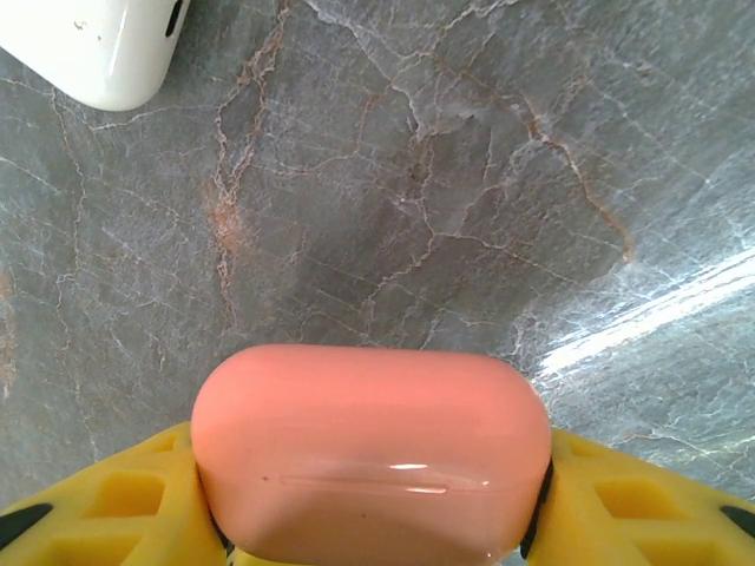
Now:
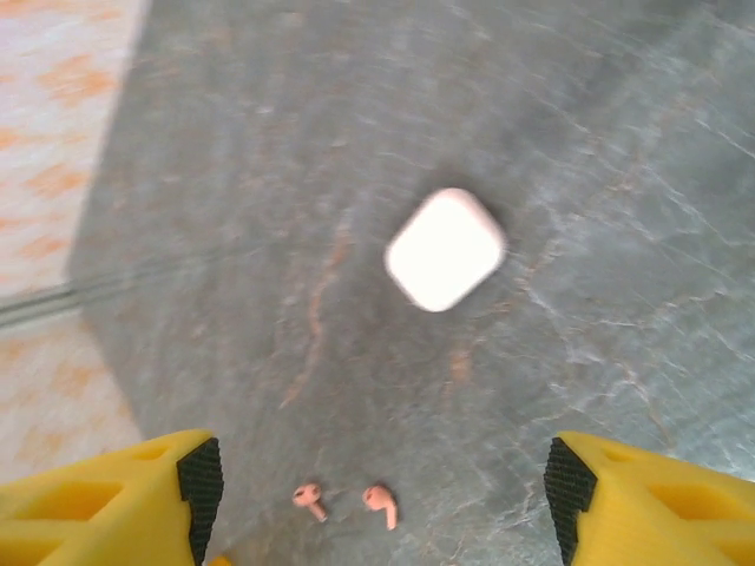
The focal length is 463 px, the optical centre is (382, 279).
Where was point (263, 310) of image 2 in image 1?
out of view
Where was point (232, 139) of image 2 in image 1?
out of view
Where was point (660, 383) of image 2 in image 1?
[601, 120]
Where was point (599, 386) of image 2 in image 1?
[484, 171]
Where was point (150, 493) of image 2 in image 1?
on the gripper
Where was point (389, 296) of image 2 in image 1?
[59, 127]
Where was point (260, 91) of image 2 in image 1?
out of view
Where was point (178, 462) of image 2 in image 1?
on the gripper
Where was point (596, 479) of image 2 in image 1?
on the gripper
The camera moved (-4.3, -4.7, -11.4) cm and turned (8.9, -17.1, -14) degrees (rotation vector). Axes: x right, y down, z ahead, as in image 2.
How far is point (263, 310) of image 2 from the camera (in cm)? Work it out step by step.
Match in image 1: out of view, so can't triangulate
Estimated depth: about 35.6 cm
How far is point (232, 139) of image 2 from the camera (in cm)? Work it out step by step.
Match in image 1: out of view, so can't triangulate
Estimated depth: about 32.4 cm
